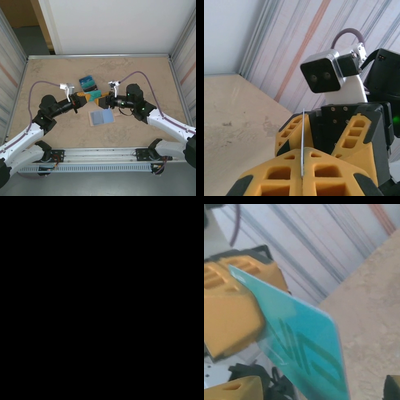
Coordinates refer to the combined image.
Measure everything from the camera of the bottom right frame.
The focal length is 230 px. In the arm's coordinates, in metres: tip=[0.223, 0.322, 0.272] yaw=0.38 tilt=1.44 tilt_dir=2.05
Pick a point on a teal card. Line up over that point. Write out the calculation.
Teal card: at (307, 358)
Where the gripper would land: (324, 386)
Error right in the picture ≈ 0.009 m (measured in the arm's xy plane; from this camera angle, the point appears left of the landing spot)
Error up in the picture ≈ -0.002 m
Picture right, in the arm's axes = (cos(yaw), sin(yaw)) = (cos(0.38), sin(0.38)) = (0.929, 0.371)
Picture up, in the arm's axes = (-sin(yaw), cos(yaw)) = (-0.371, 0.929)
Move = error right × picture right + error up × picture up = 0.009 × (0.929, 0.371) + (-0.002) × (-0.371, 0.929) = (0.009, 0.001) m
New position = tip + move = (0.223, 0.322) + (0.009, 0.001) = (0.232, 0.323) m
Length of the move = √(0.009² + 0.001²) = 0.009 m
Lined up before the move (within 0.02 m)? 0.009 < 0.02, so yes
